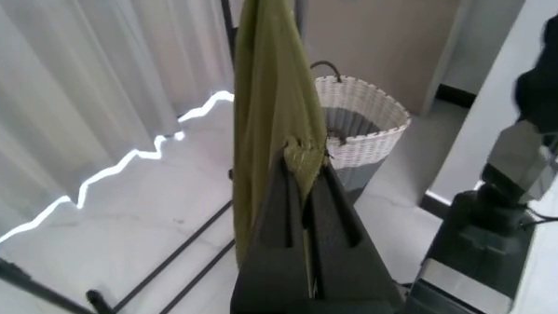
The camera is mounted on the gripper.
> which is nearer, point [136, 19] or point [360, 166]
Answer in a sentence.
Point [360, 166] is closer to the camera.
> How far off is point [169, 275] from whoever took this picture in cm? Tell me briefly.
110.4 cm from the camera.
> Give me the difference in range between point [20, 210] and point [23, 89], the first being farther. Give it in cm. Answer in a sentence.
Point [20, 210] sits 16.5 cm further back.
> Point [324, 17] and point [344, 88]: which is further from the camera? Tell me briefly.
point [324, 17]
